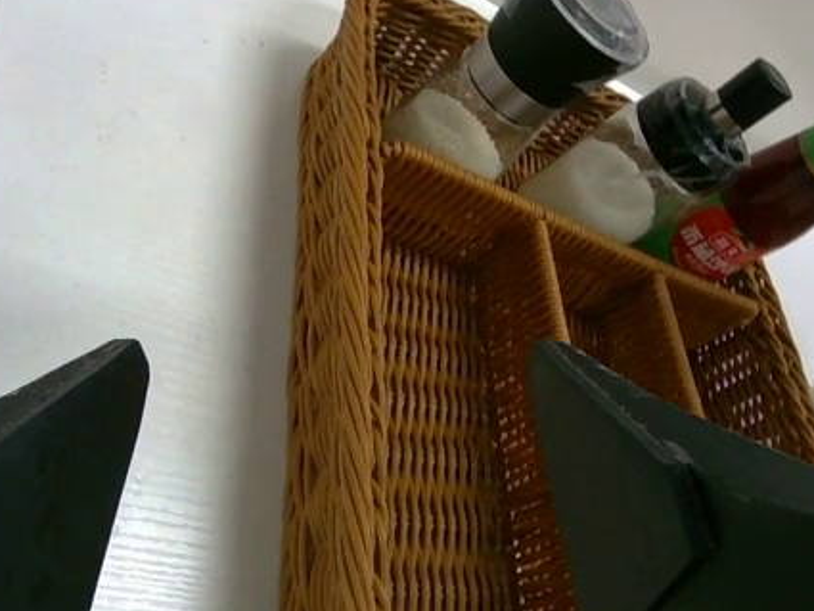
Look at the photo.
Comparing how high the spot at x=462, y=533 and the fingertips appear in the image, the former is lower.
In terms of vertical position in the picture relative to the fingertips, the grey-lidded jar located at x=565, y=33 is further up.
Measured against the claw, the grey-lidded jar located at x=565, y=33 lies right.
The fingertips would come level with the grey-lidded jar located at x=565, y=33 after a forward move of 17.1 cm.
